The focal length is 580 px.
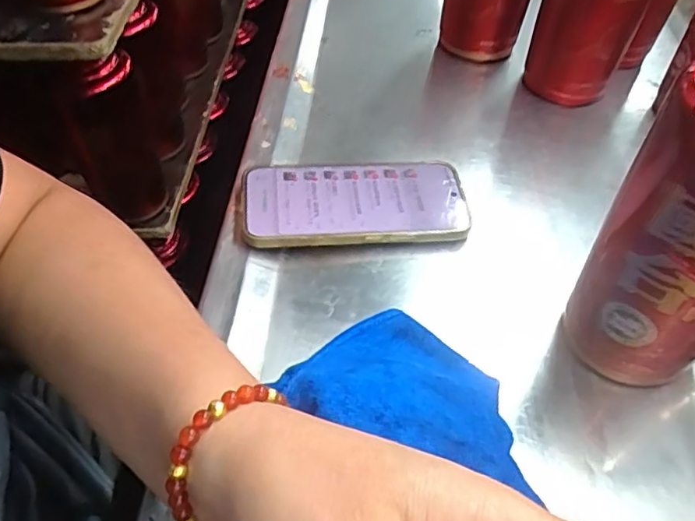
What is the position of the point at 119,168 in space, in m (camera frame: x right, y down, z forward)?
(-0.214, -0.086, 0.549)

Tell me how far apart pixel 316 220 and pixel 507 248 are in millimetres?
152

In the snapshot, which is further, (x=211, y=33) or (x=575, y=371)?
(x=211, y=33)

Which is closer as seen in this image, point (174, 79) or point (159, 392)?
point (159, 392)

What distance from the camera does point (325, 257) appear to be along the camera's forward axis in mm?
404

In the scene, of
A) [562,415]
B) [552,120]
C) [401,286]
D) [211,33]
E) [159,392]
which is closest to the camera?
[159,392]

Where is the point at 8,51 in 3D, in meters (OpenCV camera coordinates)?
(-0.269, -0.165, 0.464)

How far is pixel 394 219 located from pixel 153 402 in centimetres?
24.2

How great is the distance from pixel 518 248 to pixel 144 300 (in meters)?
0.293

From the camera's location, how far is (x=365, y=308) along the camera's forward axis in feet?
1.228

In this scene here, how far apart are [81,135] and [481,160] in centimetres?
34.8

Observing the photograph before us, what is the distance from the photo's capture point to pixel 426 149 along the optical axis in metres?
0.472

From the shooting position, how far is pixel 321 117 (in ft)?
1.649

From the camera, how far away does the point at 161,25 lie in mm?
677

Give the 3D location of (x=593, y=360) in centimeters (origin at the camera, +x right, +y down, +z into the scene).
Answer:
(14.1, 5.7, 33.5)

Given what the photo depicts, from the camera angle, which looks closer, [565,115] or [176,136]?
[565,115]

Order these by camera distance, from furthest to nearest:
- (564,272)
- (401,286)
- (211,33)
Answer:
(211,33)
(564,272)
(401,286)

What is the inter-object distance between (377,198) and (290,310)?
0.351 ft

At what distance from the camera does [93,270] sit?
261 millimetres

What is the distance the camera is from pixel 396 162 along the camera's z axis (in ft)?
1.487

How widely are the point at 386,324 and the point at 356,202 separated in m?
0.106

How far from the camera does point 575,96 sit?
0.516 m

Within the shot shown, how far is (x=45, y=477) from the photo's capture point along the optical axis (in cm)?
34.1
